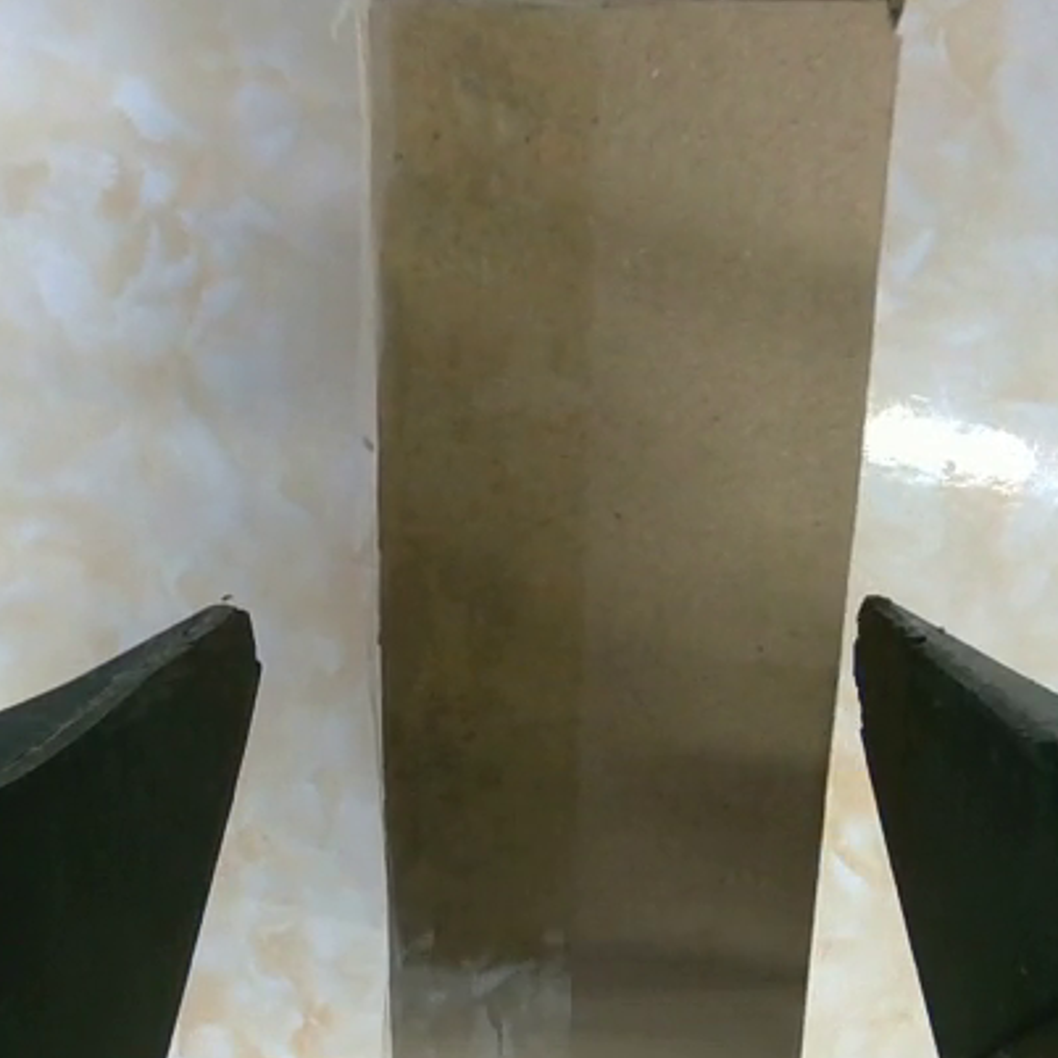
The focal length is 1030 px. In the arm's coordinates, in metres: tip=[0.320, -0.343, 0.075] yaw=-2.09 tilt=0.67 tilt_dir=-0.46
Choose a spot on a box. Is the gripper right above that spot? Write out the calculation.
Box: at (630, 161)
Where the gripper would land: (549, 631)
Gap right in the picture ≈ 0.011 m
Gap up in the picture ≈ 0.060 m
Picture right, in the arm's axes = (cos(yaw), sin(yaw)) = (cos(-2.09), sin(-2.09)) = (-0.496, -0.868)
Picture up, in the arm's axes = (-sin(yaw), cos(yaw)) = (0.868, -0.496)
Move = gap right × picture right + gap up × picture up = 0.011 × (-0.496, -0.868) + 0.060 × (0.868, -0.496) = (0.047, -0.039) m
Target = tip + move = (0.320, -0.343) + (0.047, -0.039) = (0.367, -0.382) m
Length of the move = √(0.047² + (-0.039)²) = 0.061 m
Lined up (within 0.02 m)? 0.061 ≥ 0.02, so no
